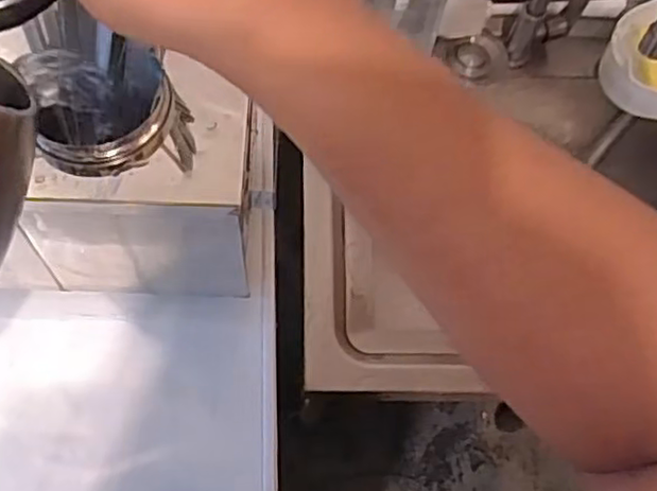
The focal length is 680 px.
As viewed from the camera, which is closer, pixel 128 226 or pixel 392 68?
pixel 392 68

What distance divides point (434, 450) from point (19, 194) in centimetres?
119.0

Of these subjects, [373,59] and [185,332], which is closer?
[373,59]

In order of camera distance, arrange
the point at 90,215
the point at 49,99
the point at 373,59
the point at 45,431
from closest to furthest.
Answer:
1. the point at 373,59
2. the point at 49,99
3. the point at 90,215
4. the point at 45,431

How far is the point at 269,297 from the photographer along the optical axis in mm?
669

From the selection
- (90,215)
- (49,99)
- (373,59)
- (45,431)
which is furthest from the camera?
(45,431)

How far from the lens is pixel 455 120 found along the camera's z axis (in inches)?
9.27

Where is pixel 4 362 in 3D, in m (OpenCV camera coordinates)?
(-0.300, 0.108, 0.604)

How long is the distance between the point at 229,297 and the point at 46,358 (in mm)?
180

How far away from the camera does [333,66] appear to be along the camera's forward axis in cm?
23.3

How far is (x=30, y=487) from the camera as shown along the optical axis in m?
0.569

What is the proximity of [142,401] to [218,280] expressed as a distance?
13.1cm

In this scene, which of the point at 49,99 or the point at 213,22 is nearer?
the point at 213,22

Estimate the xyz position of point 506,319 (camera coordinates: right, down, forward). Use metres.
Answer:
(0.065, 0.028, 0.254)

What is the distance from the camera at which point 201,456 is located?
59.3 cm

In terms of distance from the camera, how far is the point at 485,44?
0.812 meters

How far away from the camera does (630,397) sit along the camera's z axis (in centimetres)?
24.3

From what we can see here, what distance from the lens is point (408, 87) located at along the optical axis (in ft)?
0.764

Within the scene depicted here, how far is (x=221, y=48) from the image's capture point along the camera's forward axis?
0.238 meters

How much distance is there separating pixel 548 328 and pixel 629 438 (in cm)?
5.4

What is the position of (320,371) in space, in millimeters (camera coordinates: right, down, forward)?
(-10, 132, 696)

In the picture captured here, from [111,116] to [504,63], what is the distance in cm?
48.3

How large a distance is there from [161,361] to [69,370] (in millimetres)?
87
